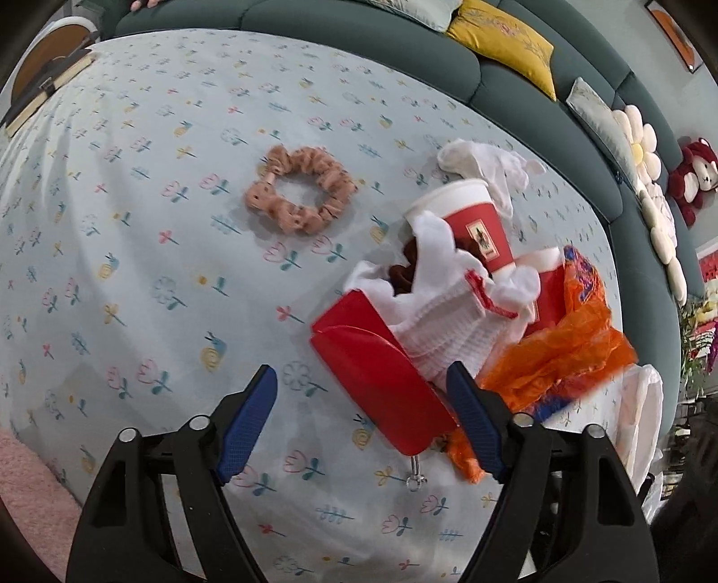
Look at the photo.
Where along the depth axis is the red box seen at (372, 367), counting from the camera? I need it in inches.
~5.3 in.
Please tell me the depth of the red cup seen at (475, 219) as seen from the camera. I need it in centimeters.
~17.5 cm.
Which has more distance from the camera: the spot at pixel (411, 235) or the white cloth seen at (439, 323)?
The spot at pixel (411, 235).
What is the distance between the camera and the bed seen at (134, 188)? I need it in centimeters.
~14.6 cm.
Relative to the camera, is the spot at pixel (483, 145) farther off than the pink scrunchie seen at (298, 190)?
Yes.
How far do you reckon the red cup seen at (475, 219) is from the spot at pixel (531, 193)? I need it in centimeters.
~18.5 cm.
